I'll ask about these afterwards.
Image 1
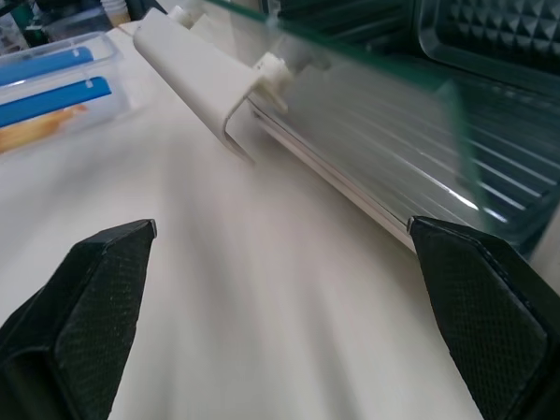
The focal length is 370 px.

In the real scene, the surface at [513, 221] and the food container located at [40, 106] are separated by 41.8 cm, point to point.
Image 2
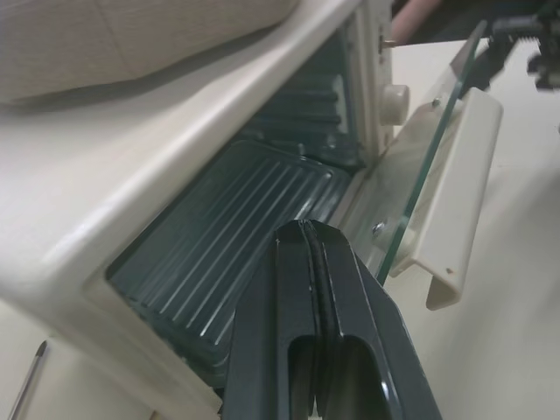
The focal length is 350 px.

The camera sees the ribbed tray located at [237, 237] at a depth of 29.9 cm.
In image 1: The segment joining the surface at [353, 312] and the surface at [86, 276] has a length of 16.1 cm.
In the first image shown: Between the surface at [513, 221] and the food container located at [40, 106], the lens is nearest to the surface at [513, 221].
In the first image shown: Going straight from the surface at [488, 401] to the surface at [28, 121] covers 46.2 cm.
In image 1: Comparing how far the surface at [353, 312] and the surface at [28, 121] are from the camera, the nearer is the surface at [353, 312].
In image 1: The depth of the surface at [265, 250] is 24.2 cm.
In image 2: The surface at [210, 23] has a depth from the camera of 14.1 cm.
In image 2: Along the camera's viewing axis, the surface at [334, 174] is 33.3 cm out.
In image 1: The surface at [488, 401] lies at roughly 7.0 cm from the camera.
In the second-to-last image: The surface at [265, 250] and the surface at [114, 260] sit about 17.0 cm from each other.
